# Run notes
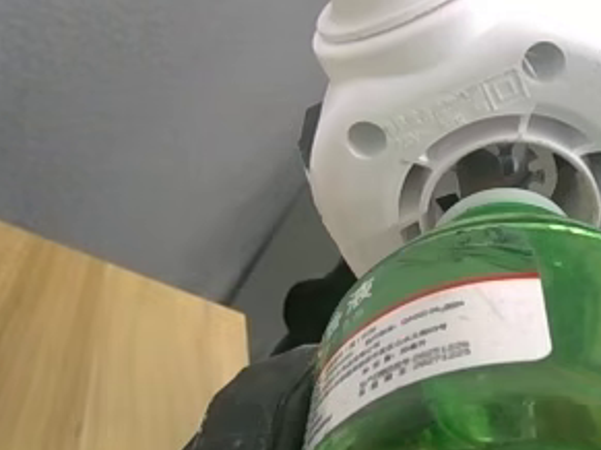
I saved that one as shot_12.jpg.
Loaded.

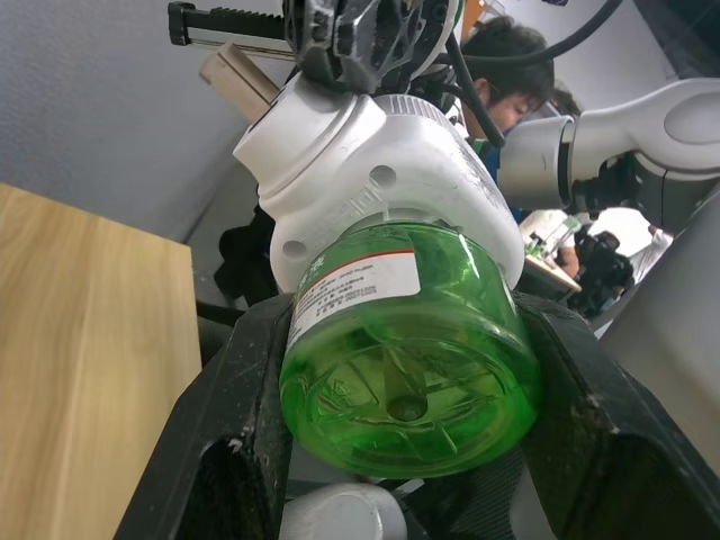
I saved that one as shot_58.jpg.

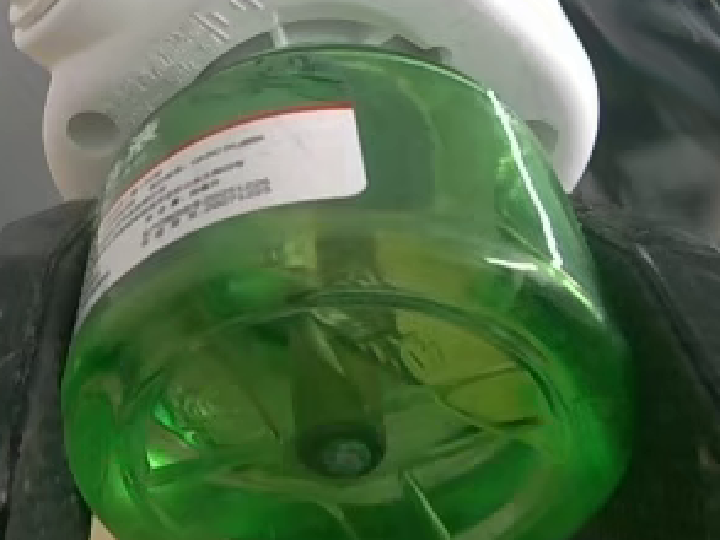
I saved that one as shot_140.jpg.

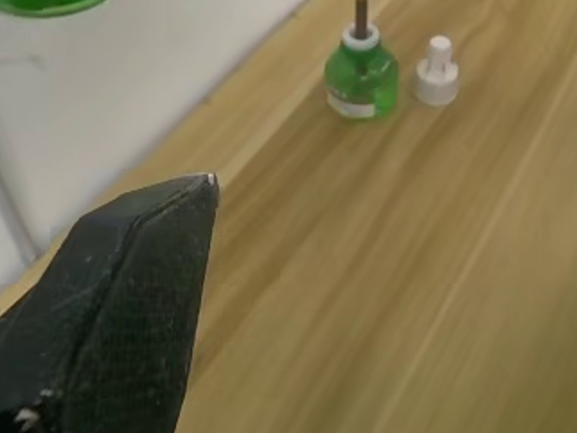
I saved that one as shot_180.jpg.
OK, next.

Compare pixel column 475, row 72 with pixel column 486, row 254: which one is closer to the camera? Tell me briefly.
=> Closer: pixel column 486, row 254
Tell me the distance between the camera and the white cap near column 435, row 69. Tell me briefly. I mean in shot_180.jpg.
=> Maybe 16.0 inches.
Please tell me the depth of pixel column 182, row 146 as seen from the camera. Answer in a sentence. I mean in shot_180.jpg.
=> The depth is 16.7 inches.
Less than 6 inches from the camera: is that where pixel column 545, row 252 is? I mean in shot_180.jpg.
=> No.
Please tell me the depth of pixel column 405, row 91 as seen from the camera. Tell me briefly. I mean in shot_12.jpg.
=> Depth: 4.5 inches.
